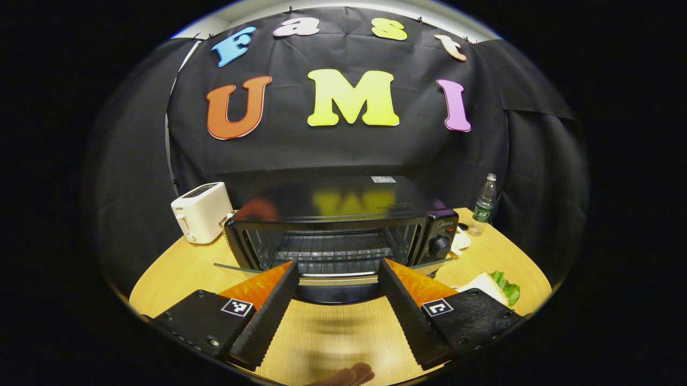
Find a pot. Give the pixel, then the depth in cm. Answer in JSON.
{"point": null, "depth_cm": null}
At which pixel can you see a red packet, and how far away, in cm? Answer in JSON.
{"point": null, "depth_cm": null}
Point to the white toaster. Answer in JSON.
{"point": [201, 212]}
